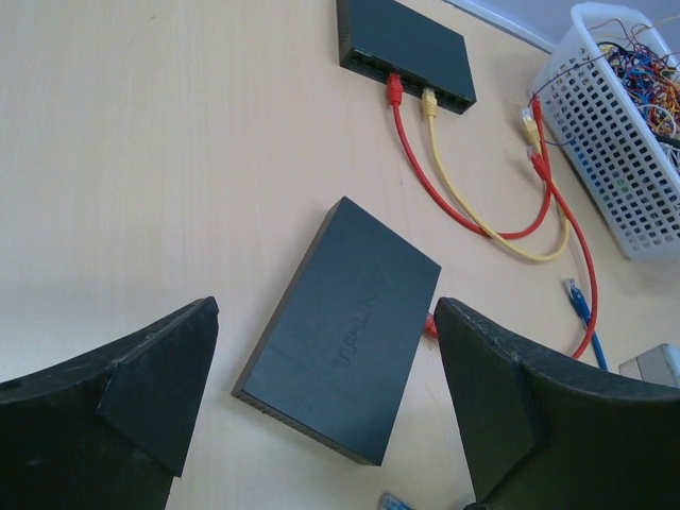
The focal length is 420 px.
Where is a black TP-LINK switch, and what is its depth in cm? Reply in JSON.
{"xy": [326, 371], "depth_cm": 25.4}
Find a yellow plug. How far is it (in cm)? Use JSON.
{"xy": [428, 95], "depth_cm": 42.1}
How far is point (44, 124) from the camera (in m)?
0.247
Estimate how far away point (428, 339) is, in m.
0.332
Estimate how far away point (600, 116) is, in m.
0.485
